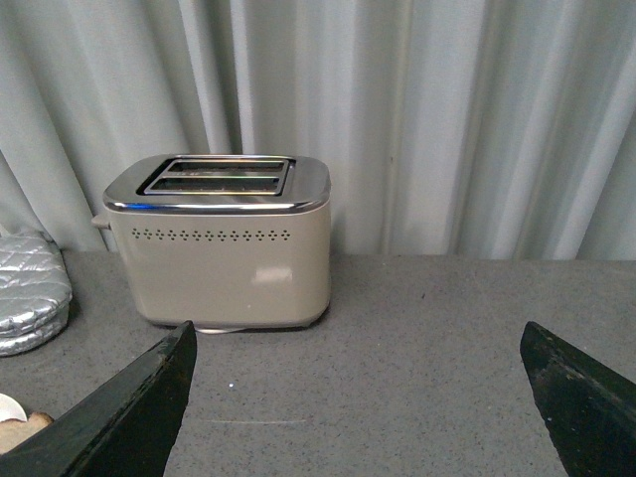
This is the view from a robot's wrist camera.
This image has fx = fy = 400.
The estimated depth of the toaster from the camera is 41.4 cm.
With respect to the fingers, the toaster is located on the left.
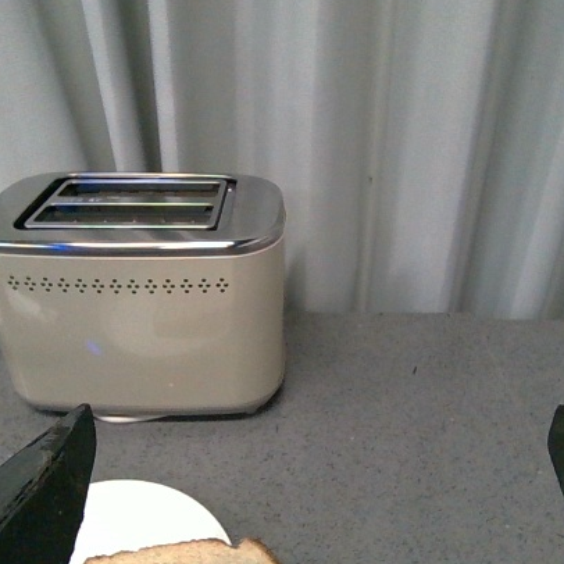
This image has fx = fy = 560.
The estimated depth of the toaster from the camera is 41.4 cm.
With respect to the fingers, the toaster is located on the left.
